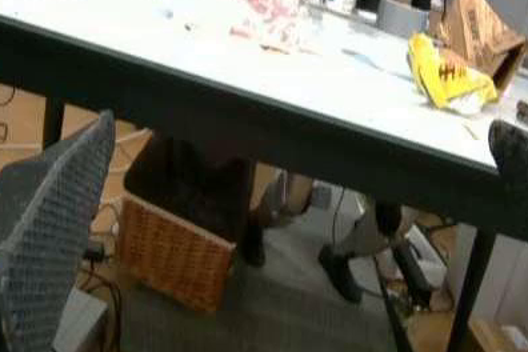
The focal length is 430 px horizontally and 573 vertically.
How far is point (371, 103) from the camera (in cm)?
38.1
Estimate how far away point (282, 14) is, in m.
0.480
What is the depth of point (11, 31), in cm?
32.5
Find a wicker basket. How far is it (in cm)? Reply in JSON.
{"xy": [176, 258], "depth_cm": 112.7}
